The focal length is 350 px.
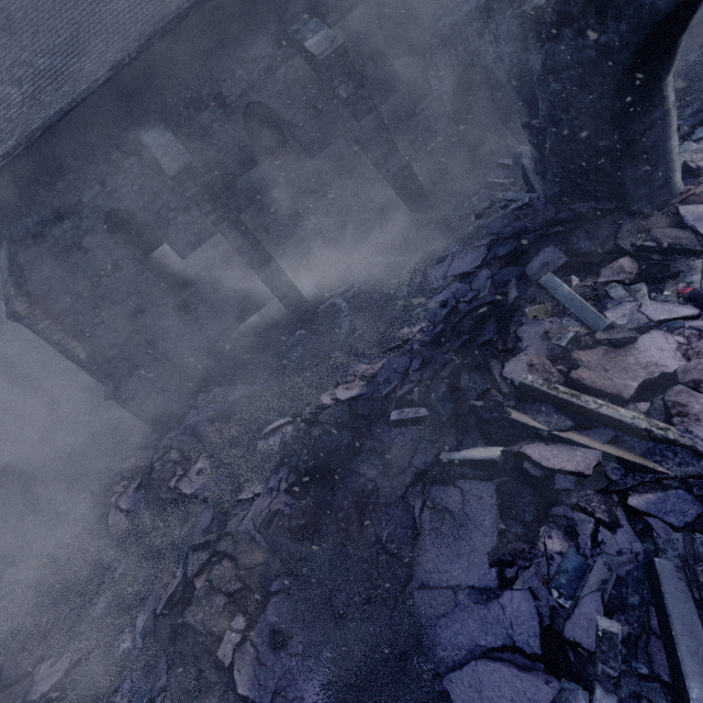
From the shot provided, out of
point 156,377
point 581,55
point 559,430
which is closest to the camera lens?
point 559,430

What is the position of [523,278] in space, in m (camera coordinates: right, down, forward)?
(2.93, -1.24, 5.99)

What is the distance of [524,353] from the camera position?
452 cm

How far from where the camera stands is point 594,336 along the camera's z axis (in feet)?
14.5

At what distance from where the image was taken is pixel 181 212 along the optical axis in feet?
30.0

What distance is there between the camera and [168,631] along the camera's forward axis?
16.9ft

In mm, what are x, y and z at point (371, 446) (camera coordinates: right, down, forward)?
(296, 1382, 5113)

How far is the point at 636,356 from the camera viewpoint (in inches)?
162

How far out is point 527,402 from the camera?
13.8 feet

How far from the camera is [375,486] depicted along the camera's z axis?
15.1 feet

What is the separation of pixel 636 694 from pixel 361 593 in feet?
7.78

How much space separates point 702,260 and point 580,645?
189 inches

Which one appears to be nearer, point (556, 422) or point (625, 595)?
point (625, 595)

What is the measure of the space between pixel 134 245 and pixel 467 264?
8.54 metres

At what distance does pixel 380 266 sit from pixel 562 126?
5354 millimetres

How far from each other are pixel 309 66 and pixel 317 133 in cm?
140

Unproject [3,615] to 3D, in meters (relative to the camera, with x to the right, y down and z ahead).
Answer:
(-7.89, 5.99, 7.97)

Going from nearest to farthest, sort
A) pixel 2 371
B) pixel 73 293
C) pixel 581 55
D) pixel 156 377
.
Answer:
pixel 581 55
pixel 73 293
pixel 156 377
pixel 2 371

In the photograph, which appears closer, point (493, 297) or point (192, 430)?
point (493, 297)

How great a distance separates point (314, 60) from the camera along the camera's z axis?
26.6 feet

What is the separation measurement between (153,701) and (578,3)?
10.4m

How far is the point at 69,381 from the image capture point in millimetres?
17656

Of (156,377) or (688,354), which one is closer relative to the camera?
(688,354)
